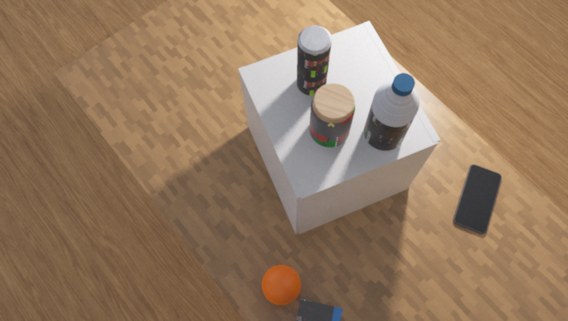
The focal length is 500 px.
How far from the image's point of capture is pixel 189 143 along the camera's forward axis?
43.40 inches

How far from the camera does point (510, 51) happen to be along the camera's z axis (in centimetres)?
201.4

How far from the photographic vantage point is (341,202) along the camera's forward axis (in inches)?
36.64

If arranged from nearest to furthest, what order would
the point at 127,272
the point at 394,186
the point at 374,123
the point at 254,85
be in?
1. the point at 374,123
2. the point at 254,85
3. the point at 394,186
4. the point at 127,272

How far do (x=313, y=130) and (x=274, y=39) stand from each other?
0.474 m

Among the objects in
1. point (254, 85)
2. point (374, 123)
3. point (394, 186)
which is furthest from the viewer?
point (394, 186)

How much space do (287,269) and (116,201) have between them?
1053 millimetres

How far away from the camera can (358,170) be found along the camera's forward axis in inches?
32.23

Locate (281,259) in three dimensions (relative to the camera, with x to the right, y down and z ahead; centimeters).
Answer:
(-0.5, 20.0, 100.2)

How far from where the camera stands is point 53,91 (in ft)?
6.459

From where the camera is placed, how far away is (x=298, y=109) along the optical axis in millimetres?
863

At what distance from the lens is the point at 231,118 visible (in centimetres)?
112.5

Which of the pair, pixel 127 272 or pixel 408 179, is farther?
pixel 127 272

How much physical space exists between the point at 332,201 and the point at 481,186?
0.362 metres

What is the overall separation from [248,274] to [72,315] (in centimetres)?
95.0

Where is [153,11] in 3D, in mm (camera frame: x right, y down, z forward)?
(-326, -373, 1242)

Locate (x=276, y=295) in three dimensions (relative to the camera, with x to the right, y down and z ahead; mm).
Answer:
(-14, 251, 916)

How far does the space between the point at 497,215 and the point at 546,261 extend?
12.6 centimetres

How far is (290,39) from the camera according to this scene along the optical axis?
1.205 m

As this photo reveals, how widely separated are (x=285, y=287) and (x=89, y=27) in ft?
5.377

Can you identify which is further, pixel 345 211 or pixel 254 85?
pixel 345 211

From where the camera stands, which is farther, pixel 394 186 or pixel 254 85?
pixel 394 186

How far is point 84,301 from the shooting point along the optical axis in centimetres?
165.9
